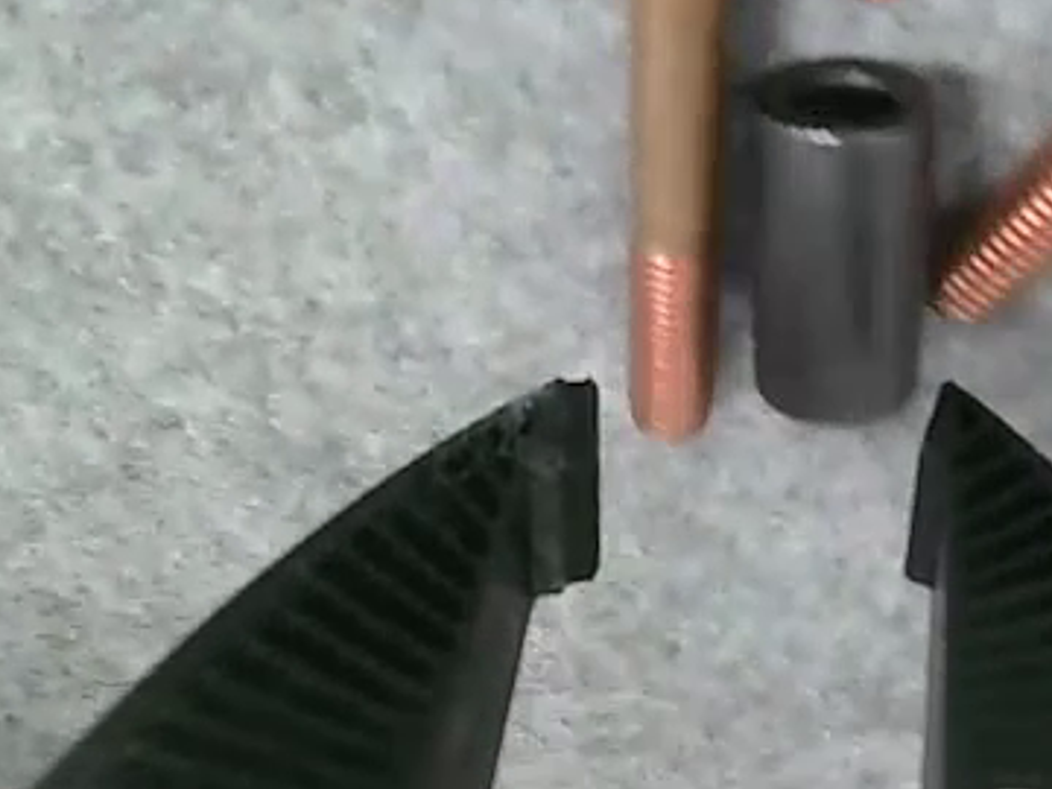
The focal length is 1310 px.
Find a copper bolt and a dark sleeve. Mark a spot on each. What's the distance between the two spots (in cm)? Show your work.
Copper bolt: at (676, 121), depth ≈ 12.7 cm
Dark sleeve: at (843, 238), depth ≈ 12.7 cm
Offset across the image ≈ 2.0 cm
Depth offset = 12.7 − 12.7 = 0.0 cm
Distance = √(offset across the image² + depth offset²) = √(2.0² + 0.0²) = 2.0 cm
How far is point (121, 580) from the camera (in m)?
0.180
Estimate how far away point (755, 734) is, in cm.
18.5
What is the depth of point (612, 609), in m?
0.176
